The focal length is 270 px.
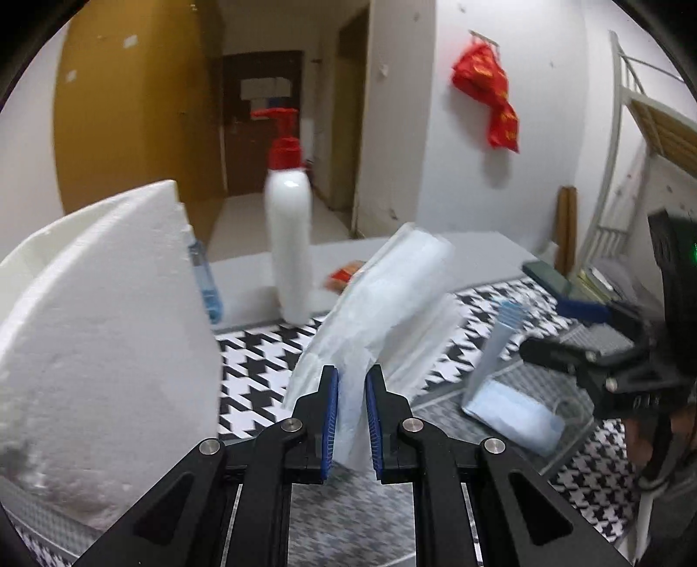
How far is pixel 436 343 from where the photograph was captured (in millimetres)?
112

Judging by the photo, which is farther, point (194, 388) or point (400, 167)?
point (400, 167)

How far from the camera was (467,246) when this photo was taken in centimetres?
43.7

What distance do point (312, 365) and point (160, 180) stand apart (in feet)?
4.57

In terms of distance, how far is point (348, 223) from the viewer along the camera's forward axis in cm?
238.5

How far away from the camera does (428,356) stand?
0.11 meters

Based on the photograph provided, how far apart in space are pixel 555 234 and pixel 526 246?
399mm

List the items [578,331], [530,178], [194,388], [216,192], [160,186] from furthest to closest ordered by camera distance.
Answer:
1. [216,192]
2. [530,178]
3. [578,331]
4. [194,388]
5. [160,186]

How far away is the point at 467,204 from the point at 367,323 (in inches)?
57.61

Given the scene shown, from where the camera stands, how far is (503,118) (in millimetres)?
944

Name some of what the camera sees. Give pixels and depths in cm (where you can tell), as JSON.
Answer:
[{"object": "blue masks", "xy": [505, 393], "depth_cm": 19.3}, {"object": "white foam block", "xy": [96, 332]}]

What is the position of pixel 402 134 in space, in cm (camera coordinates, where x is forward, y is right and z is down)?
(120.0, 27.8, -89.6)

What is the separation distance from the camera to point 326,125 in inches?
93.75

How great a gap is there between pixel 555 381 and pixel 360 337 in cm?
23.8

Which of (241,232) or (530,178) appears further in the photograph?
(241,232)

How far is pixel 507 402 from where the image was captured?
0.603 feet

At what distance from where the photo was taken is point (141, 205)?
0.286ft

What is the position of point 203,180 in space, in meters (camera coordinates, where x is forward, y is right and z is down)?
(1.881, -1.259, -1.051)
